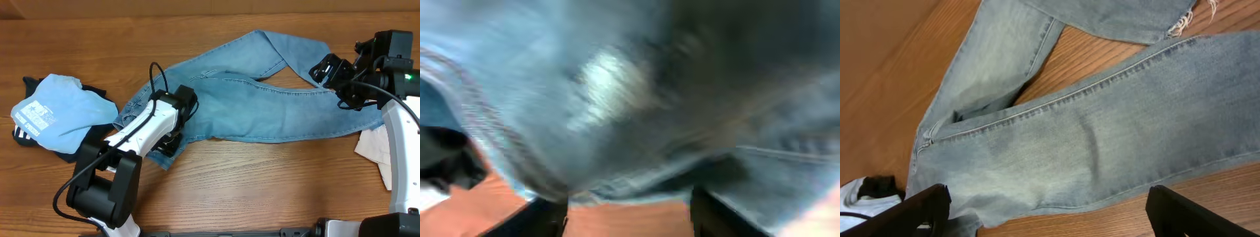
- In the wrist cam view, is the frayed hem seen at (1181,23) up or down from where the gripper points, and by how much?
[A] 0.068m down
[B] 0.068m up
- B
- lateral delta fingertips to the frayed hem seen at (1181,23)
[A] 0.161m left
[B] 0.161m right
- B
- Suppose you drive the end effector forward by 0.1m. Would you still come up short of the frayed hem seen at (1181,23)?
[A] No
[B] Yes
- B
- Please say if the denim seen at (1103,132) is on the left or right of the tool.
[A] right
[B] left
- A
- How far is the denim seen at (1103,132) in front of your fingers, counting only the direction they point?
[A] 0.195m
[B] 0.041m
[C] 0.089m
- A
